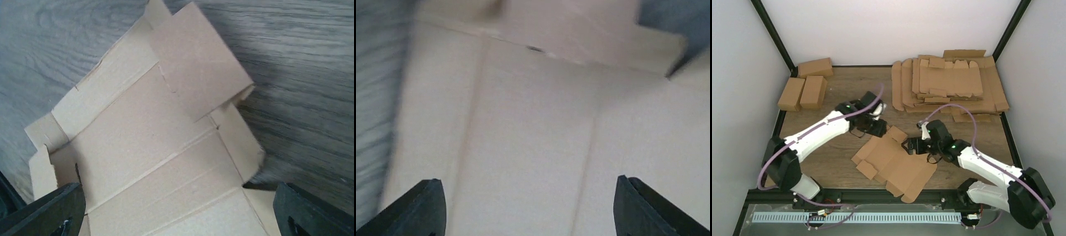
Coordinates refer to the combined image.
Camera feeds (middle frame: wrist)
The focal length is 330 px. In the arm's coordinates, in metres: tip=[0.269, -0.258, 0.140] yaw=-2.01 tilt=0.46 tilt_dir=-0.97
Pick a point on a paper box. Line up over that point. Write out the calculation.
Paper box: pixel (533, 118)
Going straight down, the gripper lands at: (483, 122)
Offset right in the picture ≈ 0.036 m
Offset up in the picture ≈ 0.001 m
Picture right, in the arm's axes = (cos(yaw), sin(yaw)) = (cos(-2.01), sin(-2.01)) = (-0.425, -0.905)
Picture up, in the arm's axes = (-sin(yaw), cos(yaw)) = (0.905, -0.425)
Move = offset right × picture right + offset up × picture up = 0.036 × (-0.425, -0.905) + 0.001 × (0.905, -0.425) = (-0.014, -0.033) m
Goal = tip + move = (0.269, -0.258) + (-0.014, -0.033) = (0.255, -0.291) m
Distance to move = √((-0.014)² + (-0.033)²) = 0.036 m
Lined up before moving (within 0.02 m)? 0.036 ≥ 0.02, so no
